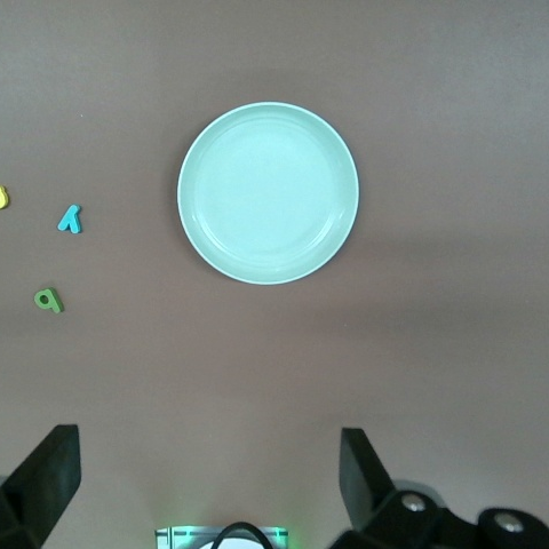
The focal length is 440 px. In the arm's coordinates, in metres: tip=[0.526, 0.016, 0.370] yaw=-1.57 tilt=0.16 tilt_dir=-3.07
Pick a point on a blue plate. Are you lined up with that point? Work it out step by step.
Blue plate: pixel (269, 189)
Where the gripper would land: (226, 241)
Gap right in the picture: about 0.050 m
Gap up in the picture: about 0.059 m
Picture right, in the arm's axes = (cos(yaw), sin(yaw)) = (cos(-1.57), sin(-1.57)) = (0.001, -1.000)
Picture up, in the arm's axes = (-sin(yaw), cos(yaw)) = (1.000, 0.001)
Move = gap right * picture right + gap up * picture up = 0.050 * (0.001, -1.000) + 0.059 * (1.000, 0.001) = (0.059, -0.050) m
New position = tip + move = (0.526, 0.016) + (0.059, -0.050) = (0.585, -0.034) m
Length of the move = sqrt(0.059^2 + (-0.050)^2) = 0.077 m
Lined up (within 0.02 m)? 0.077 >= 0.02, so no
